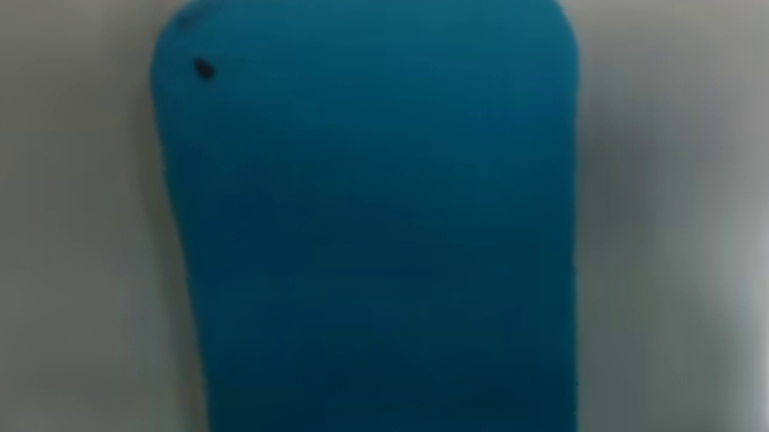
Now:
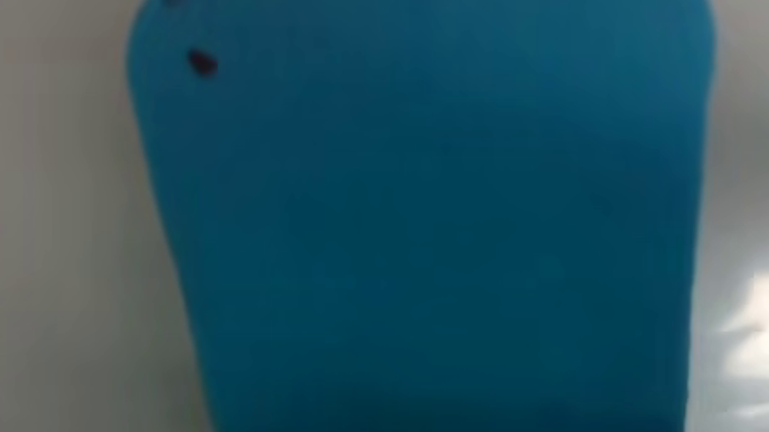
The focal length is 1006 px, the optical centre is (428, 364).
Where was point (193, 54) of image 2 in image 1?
moved
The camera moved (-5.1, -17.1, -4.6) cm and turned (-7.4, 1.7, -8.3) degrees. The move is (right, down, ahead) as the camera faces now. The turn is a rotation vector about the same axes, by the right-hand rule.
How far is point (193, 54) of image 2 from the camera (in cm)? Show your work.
Match in image 1: it moved, so can't triangulate
Depth ≈ 9.8 cm
